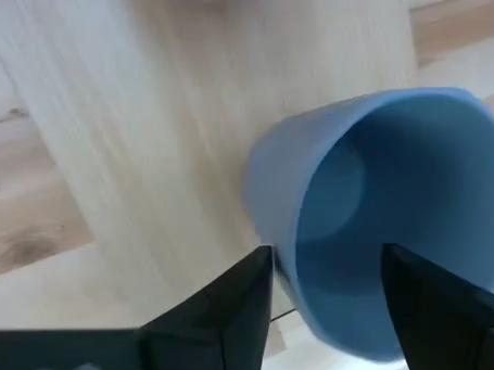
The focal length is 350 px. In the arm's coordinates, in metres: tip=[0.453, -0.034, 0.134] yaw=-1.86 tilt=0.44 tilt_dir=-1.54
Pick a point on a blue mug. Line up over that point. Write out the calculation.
Blue mug: pixel (390, 167)
Going straight down, the gripper lands at: (248, 204)
Gap right in the image ≈ 0.065 m
Gap up in the image ≈ 0.019 m
Image right, in the arm's axes = (cos(yaw), sin(yaw)) = (cos(-1.86), sin(-1.86)) = (-0.285, -0.958)
Image up, in the arm's axes = (-sin(yaw), cos(yaw)) = (0.958, -0.285)
Move = gap right × image right + gap up × image up = 0.065 × (-0.285, -0.958) + 0.019 × (0.958, -0.285) = (0.000, -0.068) m
New position = tip + move = (0.453, -0.034) + (0.000, -0.068) = (0.453, -0.102) m
Distance to move = √(0.000² + (-0.068)²) = 0.068 m
Lined up to begin with (within 0.02 m)? 0.068 ≥ 0.02, so no
